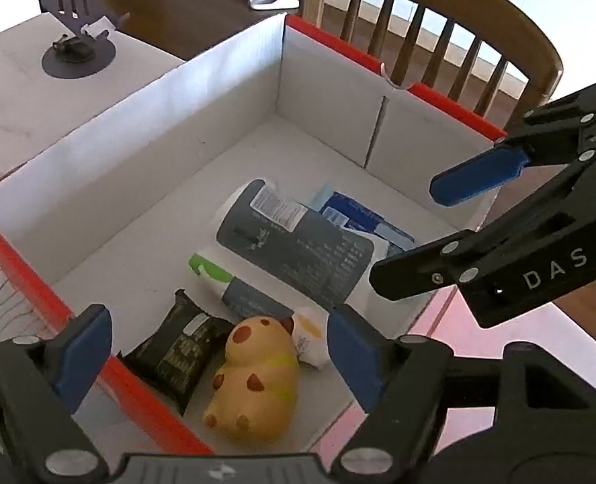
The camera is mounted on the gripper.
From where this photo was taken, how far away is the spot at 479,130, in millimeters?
Estimated at 332mm.
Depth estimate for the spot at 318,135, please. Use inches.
About 16.9in.
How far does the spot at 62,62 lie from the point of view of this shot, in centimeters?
The camera is 46.7cm from the spot at 62,62.
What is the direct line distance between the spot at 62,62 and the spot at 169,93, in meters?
Around 0.243m.
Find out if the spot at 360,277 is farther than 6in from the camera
yes
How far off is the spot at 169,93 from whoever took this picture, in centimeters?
31.4cm from the camera.
